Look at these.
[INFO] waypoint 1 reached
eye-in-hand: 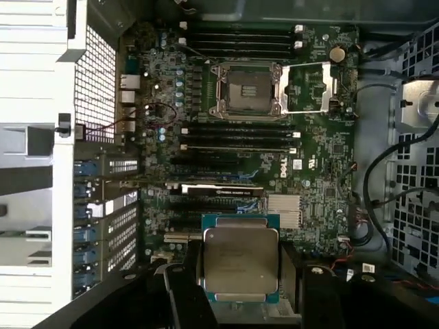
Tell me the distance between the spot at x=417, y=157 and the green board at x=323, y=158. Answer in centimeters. Estimated: 11.0 centimetres.
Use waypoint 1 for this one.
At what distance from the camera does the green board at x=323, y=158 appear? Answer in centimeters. Roughly 36.3 centimetres from the viewpoint.
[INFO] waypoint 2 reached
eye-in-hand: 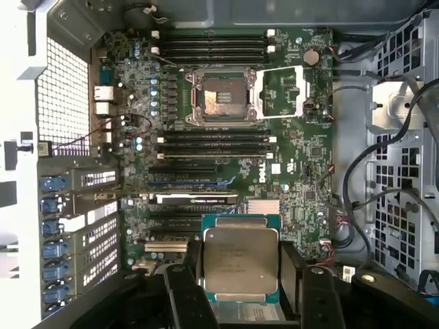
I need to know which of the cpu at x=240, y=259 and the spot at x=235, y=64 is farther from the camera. The spot at x=235, y=64, I'd say.
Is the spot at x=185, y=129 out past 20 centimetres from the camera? Yes
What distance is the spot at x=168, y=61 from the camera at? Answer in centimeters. 35.4 centimetres, roughly.
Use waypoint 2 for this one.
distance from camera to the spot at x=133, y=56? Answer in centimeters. 35.7 centimetres, roughly.
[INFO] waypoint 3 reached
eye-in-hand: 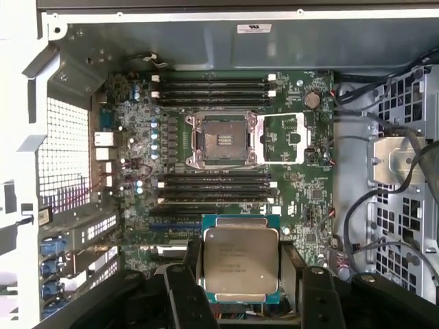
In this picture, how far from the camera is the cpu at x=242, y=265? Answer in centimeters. It's 15.7 centimetres away.
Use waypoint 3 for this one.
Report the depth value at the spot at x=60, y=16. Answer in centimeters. Depth: 20.7 centimetres.
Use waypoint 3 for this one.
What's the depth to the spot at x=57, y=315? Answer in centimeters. 7.8 centimetres.
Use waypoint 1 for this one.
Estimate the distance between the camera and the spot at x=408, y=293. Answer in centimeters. The spot at x=408, y=293 sits about 9.5 centimetres away.
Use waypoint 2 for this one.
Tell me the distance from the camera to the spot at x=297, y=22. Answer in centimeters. It's roughly 34.4 centimetres from the lens.
